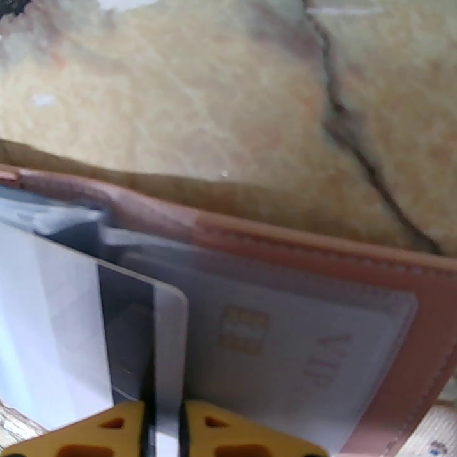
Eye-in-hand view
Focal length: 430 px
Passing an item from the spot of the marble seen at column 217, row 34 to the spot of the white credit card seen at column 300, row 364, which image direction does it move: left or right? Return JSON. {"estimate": "right"}
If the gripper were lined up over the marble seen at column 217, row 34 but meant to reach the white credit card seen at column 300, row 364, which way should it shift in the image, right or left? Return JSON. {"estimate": "right"}
